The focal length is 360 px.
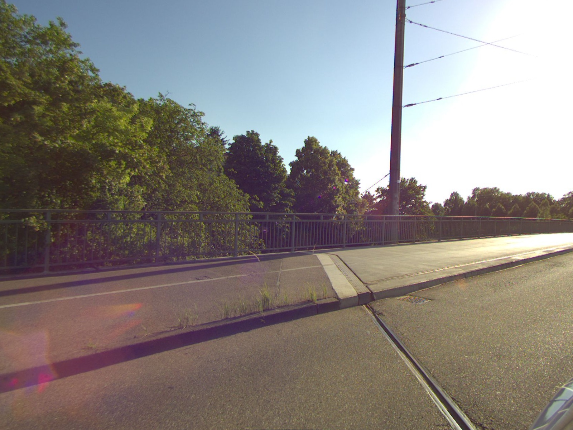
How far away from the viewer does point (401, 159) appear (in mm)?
15463

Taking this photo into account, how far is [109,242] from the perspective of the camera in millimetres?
8215

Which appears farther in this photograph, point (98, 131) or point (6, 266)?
point (98, 131)

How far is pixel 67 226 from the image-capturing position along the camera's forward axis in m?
7.46

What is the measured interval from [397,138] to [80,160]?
12155 mm

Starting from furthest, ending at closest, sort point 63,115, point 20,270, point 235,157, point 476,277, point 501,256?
point 235,157 → point 501,256 → point 476,277 → point 63,115 → point 20,270

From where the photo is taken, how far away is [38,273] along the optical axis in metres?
6.91

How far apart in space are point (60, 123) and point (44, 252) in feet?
9.27

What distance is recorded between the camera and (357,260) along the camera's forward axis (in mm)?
9676

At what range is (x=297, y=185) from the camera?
46.0 m

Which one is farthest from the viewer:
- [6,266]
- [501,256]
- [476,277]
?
[501,256]

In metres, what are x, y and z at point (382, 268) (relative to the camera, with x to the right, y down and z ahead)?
(2.29, 1.23, 8.44)

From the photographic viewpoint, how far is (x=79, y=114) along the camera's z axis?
299 inches

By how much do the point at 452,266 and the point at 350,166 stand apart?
2287 inches

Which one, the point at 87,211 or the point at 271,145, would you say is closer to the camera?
the point at 87,211

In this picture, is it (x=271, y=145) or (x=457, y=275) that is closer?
(x=457, y=275)

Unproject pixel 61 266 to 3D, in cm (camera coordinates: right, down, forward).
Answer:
(-464, 102, 736)

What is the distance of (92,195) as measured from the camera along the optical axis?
358 inches

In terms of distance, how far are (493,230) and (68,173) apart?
73.5 ft

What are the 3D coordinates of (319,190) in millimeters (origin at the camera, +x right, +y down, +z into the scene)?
(4143, -3008, 44421)

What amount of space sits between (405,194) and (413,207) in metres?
3.70

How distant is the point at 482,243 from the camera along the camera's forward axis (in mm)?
16121

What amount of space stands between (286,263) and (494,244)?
11.4 meters
